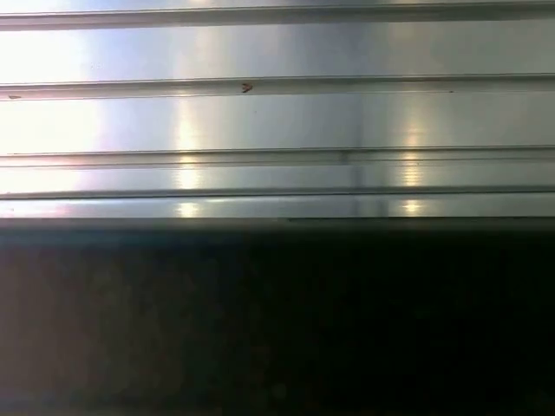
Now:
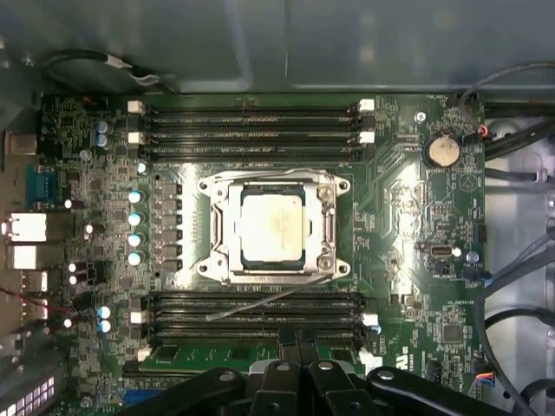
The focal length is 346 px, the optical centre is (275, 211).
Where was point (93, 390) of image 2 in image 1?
out of view
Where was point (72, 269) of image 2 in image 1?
out of view
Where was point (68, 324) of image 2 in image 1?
out of view
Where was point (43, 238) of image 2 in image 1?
out of view
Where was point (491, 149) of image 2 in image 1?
out of view
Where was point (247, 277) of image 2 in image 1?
out of view
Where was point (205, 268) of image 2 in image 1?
out of view
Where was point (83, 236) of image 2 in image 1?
out of view
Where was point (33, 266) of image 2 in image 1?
out of view
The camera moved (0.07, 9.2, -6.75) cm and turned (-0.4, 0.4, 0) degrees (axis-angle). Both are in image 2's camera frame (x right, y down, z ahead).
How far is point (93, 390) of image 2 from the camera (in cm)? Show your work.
Same point in image 1: out of view, so can't triangulate
Depth by eye ~ 23.5 cm
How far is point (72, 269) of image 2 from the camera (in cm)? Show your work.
Same point in image 1: out of view, so can't triangulate
Depth by eye ~ 22.3 cm
